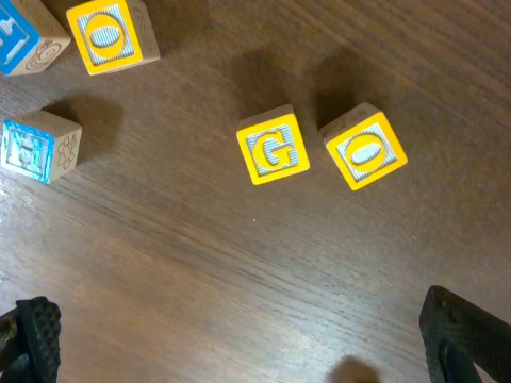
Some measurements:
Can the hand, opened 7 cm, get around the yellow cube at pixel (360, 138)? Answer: Yes
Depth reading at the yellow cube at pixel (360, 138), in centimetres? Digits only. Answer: 16.7
